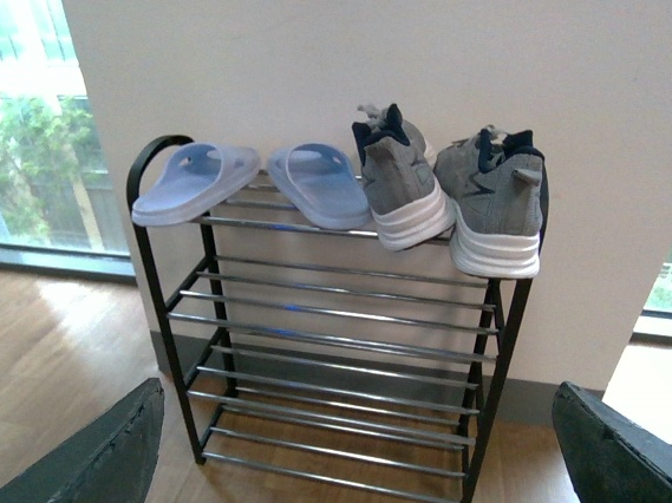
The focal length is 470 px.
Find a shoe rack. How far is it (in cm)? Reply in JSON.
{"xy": [389, 418], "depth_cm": 93.5}
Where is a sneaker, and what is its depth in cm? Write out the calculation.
Location: (491, 177)
Opposite edges: (451, 200), (539, 204)
Span in the image = sqrt((539 - 451)**2 + (204 - 200)**2) = 88 px
Real span ~ 8.3 cm
Depth = focal length * real span / span in the image = 470 * 8.3 / 88 = 44.3 cm
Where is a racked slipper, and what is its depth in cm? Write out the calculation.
Location: (203, 174)
Opposite edges: (133, 218), (241, 148)
Span in the image = sqrt((241 - 133)**2 + (218 - 148)**2) = 129 px
Real span ~ 16.3 cm
Depth = focal length * real span / span in the image = 470 * 16.3 / 129 = 59.4 cm
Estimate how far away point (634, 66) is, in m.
0.532
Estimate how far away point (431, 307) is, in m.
0.801
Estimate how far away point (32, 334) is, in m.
1.220
